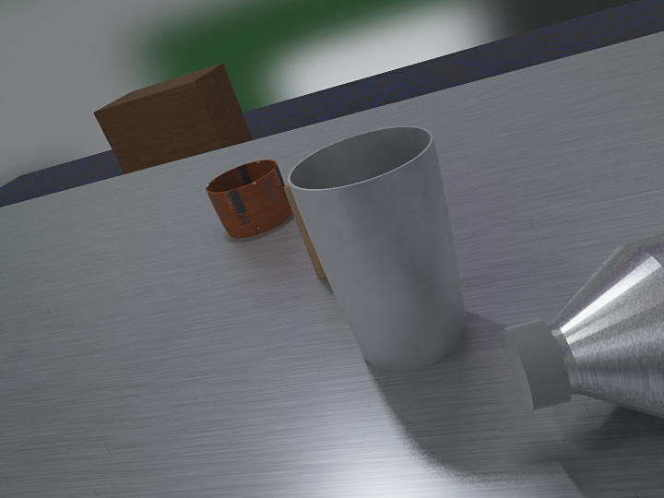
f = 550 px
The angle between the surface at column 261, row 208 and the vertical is 2 degrees.
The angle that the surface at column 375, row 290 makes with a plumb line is 3 degrees.
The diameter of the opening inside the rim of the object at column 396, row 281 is 6.4 cm.
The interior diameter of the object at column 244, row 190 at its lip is 6.2 cm.
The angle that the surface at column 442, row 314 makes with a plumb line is 4 degrees.
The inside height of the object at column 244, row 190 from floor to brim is 4.0 cm.
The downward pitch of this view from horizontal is 26 degrees.
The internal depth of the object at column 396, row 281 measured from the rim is 9.2 cm.
